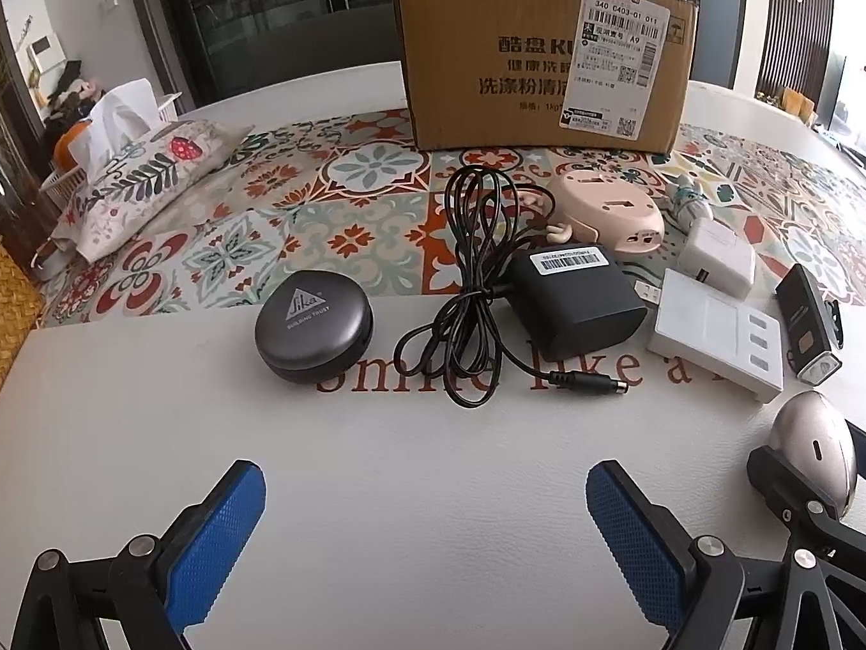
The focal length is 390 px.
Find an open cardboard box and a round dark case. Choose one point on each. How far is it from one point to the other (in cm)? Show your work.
Open cardboard box: pixel (545, 59), depth: about 21.5 cm
Round dark case: pixel (313, 326), depth: about 15.9 cm
Gap across the image: about 24.1 cm
Depth gap = 21.5 - 15.9 = 5.6 cm
Distance = sqrt(gap across the image^2 + depth gap^2) = sqrt(24.1^2 + 5.6^2) = 24.7 cm
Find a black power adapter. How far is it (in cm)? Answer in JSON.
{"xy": [577, 308], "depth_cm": 14.6}
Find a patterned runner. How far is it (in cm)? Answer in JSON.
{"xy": [303, 225], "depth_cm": 25.1}
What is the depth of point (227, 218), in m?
0.270
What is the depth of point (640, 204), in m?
0.177
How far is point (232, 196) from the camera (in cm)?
29.8
